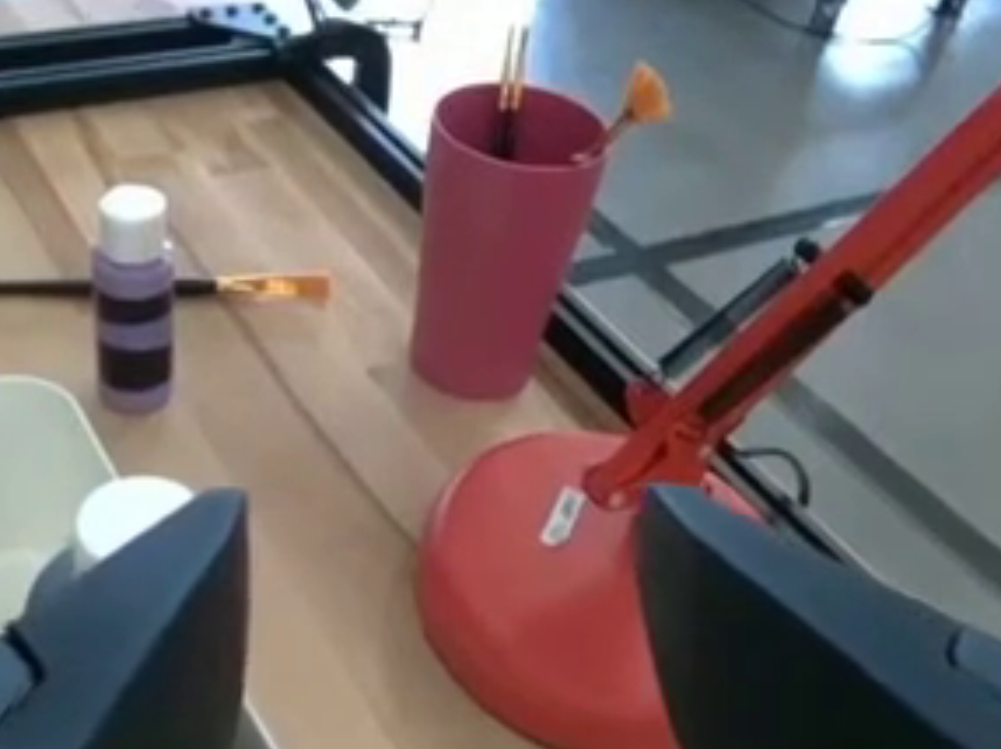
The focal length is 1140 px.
Looking from the camera, where would a wedge on the small purple bottle near 131,215 stop it from drifting sideways into the pink cup, right or left?
right
Is the pink cup's center x pixel coordinate less than the small purple bottle near 131,215's?
no
